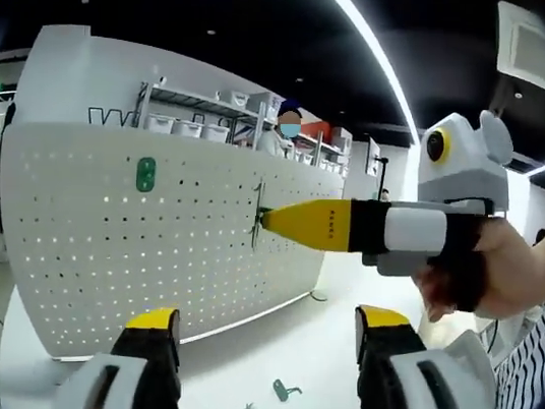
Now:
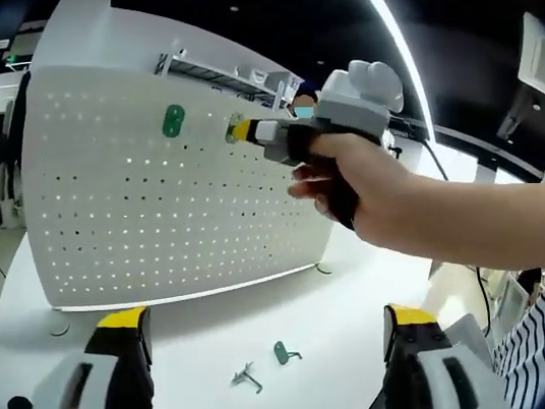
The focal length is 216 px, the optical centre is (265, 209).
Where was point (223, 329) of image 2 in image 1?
[220, 371]
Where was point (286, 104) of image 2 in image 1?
[270, 125]
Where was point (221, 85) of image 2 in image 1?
[203, 111]
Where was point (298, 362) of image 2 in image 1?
[298, 398]
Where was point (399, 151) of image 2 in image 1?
[385, 161]
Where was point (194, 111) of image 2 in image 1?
[166, 160]
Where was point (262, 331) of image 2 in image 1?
[260, 369]
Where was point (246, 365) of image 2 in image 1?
[247, 406]
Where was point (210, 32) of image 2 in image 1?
[190, 57]
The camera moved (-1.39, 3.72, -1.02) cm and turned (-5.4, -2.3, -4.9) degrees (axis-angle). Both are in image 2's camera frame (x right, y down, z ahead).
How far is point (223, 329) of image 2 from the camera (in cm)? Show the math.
Same point in image 1: (220, 371)
Lens distortion: too large to triangulate
Estimated depth ~ 33.0 cm
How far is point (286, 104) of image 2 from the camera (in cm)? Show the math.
Same point in image 1: (270, 125)
Lens distortion: too large to triangulate
Estimated depth ~ 273.7 cm
